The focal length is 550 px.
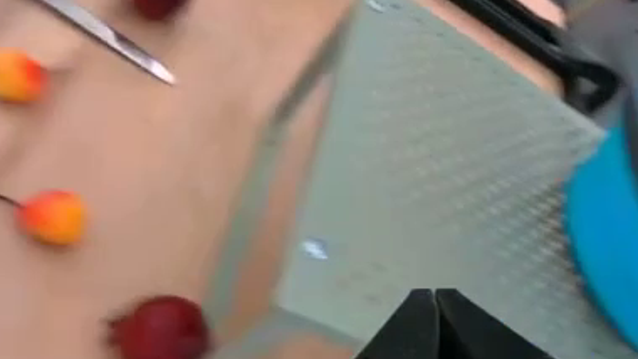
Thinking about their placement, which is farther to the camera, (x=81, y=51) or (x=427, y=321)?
(x=81, y=51)

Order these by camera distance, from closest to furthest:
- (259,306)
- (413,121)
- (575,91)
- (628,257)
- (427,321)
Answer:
1. (427,321)
2. (628,257)
3. (413,121)
4. (259,306)
5. (575,91)

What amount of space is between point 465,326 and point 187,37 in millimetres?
416

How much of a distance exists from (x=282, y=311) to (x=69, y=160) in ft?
0.719

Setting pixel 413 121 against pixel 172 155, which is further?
pixel 172 155

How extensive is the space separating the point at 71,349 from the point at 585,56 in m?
0.721

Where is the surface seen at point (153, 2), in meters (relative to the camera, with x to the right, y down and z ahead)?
(-0.120, -0.130, 0.423)

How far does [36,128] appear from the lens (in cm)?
35.8

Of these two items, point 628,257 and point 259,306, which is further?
point 259,306

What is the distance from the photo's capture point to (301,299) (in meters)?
0.204

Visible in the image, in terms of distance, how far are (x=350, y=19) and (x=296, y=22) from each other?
223 millimetres

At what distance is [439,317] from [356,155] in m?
0.174

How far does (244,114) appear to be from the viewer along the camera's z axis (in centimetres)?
44.3

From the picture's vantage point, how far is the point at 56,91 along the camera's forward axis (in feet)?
1.236

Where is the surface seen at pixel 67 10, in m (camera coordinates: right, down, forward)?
(-0.174, -0.118, 0.409)

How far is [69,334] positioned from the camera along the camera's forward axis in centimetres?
30.5

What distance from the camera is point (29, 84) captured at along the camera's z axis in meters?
0.349

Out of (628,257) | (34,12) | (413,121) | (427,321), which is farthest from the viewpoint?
(34,12)

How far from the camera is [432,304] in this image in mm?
93

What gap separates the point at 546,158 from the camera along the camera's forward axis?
0.341 m

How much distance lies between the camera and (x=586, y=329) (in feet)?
0.896

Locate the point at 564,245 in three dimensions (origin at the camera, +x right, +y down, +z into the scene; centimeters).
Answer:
(14.5, 3.9, 30.2)

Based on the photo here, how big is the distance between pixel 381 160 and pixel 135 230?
0.576 feet
